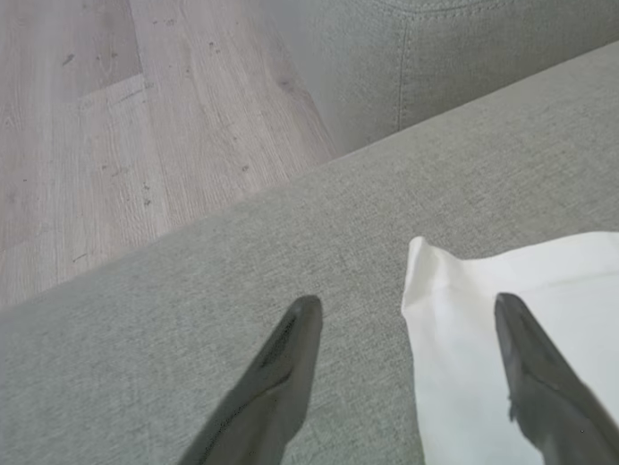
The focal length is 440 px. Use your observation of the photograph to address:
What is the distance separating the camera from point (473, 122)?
0.205m

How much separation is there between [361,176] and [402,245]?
4.7 centimetres

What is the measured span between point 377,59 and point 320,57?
0.326 feet

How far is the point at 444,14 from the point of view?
31.4 cm

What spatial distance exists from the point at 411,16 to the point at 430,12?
15mm

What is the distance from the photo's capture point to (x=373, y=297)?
159mm

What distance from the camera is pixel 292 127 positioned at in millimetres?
784

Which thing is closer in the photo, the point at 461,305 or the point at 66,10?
the point at 461,305

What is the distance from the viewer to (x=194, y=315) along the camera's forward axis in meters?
0.180

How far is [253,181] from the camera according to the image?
2.412ft

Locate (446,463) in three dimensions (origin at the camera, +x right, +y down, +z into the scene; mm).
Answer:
(38, 67, 115)

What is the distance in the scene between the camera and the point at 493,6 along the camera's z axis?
30.7 centimetres

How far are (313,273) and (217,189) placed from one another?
0.592m

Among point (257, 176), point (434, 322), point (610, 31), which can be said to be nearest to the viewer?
point (434, 322)

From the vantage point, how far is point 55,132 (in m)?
0.918

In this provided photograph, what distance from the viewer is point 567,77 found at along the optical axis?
0.210 metres

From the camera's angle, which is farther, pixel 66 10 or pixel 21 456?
pixel 66 10

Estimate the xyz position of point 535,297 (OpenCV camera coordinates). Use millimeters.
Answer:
(81, 23, 145)

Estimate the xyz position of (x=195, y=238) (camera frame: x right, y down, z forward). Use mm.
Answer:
(-50, 3, 212)

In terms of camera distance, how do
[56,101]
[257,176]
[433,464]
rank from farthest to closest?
[56,101]
[257,176]
[433,464]

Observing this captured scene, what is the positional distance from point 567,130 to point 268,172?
585 millimetres

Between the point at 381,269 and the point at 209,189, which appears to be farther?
the point at 209,189

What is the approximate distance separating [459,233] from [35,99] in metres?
1.046
